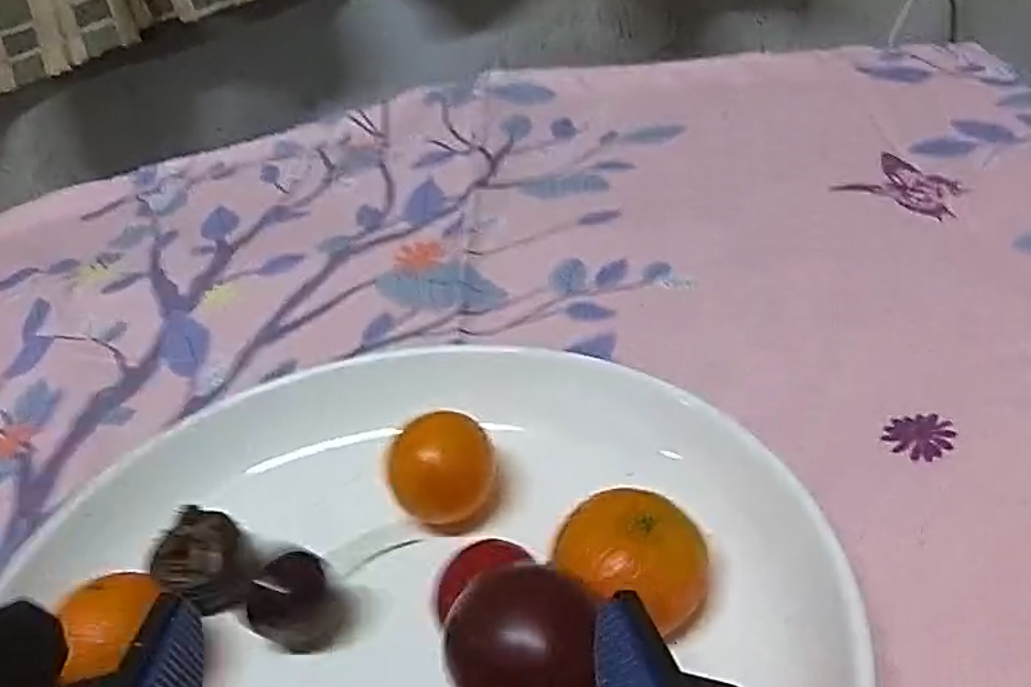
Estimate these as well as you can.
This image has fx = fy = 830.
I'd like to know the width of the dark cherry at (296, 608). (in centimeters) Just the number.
3

